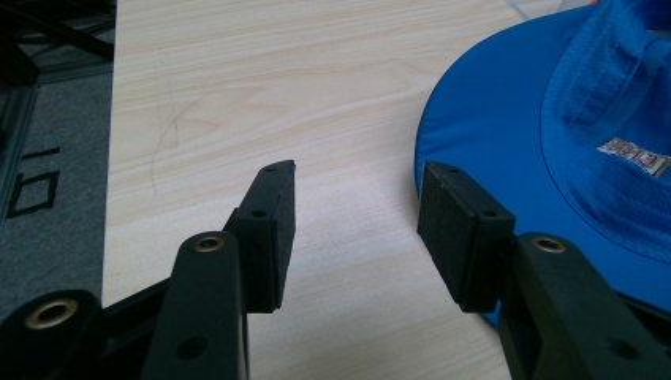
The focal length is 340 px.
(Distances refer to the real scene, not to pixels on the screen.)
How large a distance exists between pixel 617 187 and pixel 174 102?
237 millimetres

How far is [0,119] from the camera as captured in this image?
3.633 feet

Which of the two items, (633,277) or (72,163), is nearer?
(633,277)

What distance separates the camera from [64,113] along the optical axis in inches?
44.08

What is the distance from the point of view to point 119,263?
0.156m

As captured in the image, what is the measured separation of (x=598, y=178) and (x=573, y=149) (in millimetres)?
17

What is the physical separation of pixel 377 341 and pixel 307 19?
219 mm

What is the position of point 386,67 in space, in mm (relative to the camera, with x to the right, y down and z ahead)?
(33, -80, 222)

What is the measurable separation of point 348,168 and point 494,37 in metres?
0.094

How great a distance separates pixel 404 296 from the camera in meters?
0.147

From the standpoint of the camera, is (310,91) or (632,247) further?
(310,91)

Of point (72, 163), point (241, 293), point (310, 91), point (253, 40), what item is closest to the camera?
point (241, 293)

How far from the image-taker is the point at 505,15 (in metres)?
0.250

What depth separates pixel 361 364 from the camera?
13.3 centimetres

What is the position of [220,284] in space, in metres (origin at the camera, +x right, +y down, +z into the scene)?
(-0.021, 0.017, 0.063)

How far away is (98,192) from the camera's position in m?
0.964

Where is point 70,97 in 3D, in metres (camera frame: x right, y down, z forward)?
(-0.900, -0.315, 1.155)

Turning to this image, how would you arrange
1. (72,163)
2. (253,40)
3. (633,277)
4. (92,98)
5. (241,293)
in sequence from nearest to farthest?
1. (241,293)
2. (633,277)
3. (253,40)
4. (72,163)
5. (92,98)

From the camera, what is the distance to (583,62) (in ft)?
0.539

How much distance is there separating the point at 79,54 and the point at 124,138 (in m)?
1.385

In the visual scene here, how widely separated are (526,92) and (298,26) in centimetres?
16.0

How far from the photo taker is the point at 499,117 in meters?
0.163

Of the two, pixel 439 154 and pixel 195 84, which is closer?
pixel 439 154
